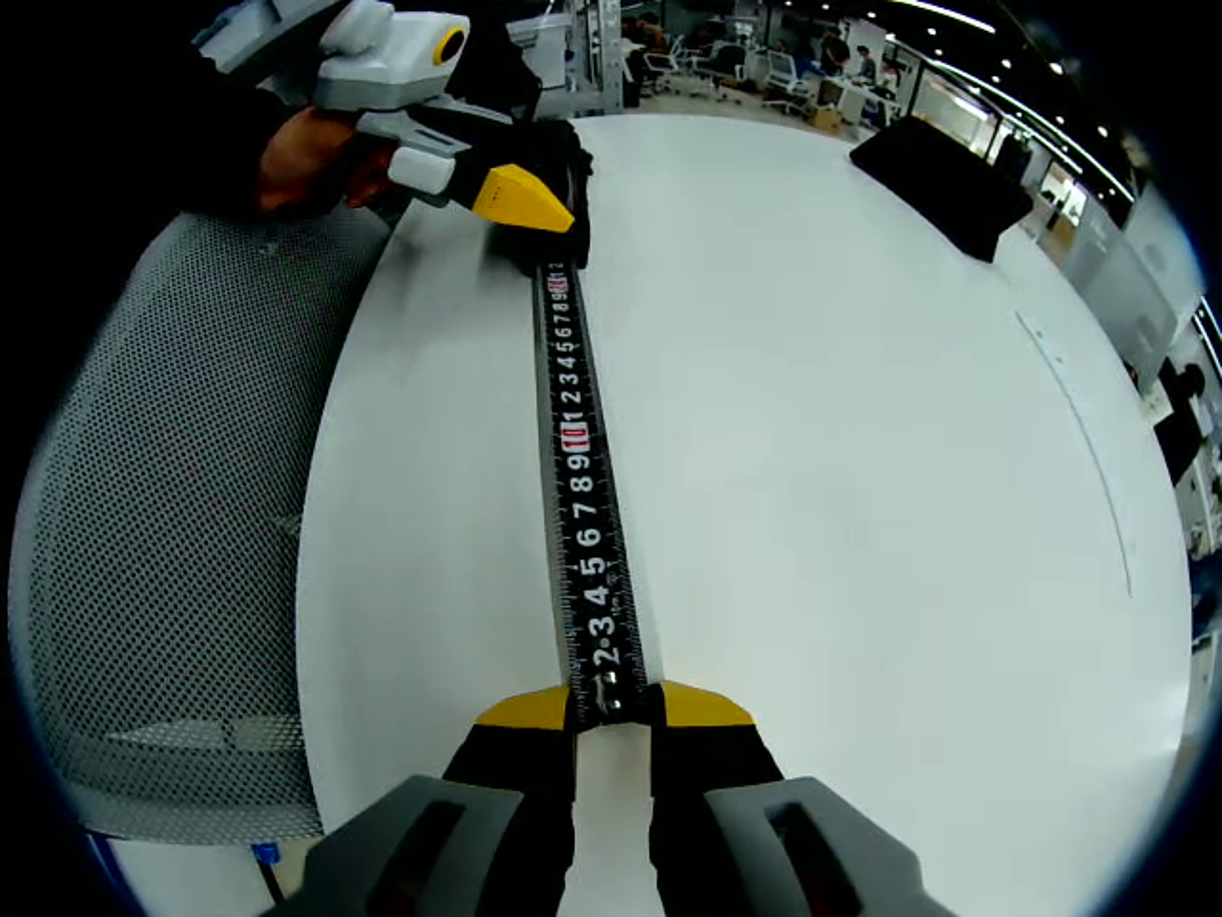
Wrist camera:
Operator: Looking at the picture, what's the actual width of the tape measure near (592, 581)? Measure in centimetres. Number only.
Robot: 2.4
